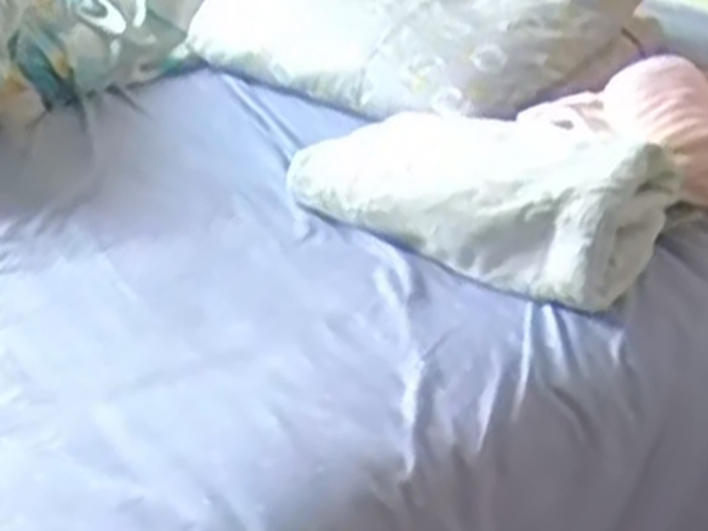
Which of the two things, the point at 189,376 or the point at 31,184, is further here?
the point at 31,184

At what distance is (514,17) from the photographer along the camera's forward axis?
4.888 feet

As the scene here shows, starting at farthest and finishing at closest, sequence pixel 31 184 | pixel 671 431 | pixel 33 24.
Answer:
1. pixel 33 24
2. pixel 31 184
3. pixel 671 431

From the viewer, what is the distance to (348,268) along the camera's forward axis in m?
1.220

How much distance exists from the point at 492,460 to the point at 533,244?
0.240m

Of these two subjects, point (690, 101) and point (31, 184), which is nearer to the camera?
point (690, 101)

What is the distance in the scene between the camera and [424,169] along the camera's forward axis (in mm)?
1387

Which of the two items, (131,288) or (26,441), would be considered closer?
(26,441)

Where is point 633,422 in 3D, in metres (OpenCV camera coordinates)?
(0.240, 0.135, 1.115)

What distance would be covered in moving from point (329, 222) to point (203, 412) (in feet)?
1.092

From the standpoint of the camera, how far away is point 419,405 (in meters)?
1.020

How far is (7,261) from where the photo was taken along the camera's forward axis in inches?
48.49

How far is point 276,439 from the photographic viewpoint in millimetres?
987

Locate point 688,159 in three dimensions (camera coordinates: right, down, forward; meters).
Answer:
(0.315, -0.101, 1.224)

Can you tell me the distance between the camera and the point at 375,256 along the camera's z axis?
1.234 metres

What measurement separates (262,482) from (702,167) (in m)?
0.555

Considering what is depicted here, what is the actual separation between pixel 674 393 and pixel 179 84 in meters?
0.793

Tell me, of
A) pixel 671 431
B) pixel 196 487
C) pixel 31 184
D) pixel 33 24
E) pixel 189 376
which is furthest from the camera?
pixel 33 24

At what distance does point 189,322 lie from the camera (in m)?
1.146

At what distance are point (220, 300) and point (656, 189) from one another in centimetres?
41.0

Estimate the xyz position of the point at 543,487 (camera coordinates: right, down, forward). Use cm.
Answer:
(14.9, 17.5, 102.1)

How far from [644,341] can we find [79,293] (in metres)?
0.521

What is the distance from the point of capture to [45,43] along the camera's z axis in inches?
61.43
